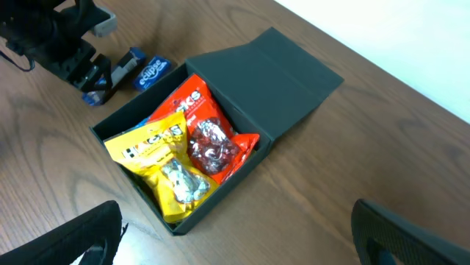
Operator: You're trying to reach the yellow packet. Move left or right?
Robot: left
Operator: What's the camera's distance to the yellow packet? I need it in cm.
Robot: 32.3 cm
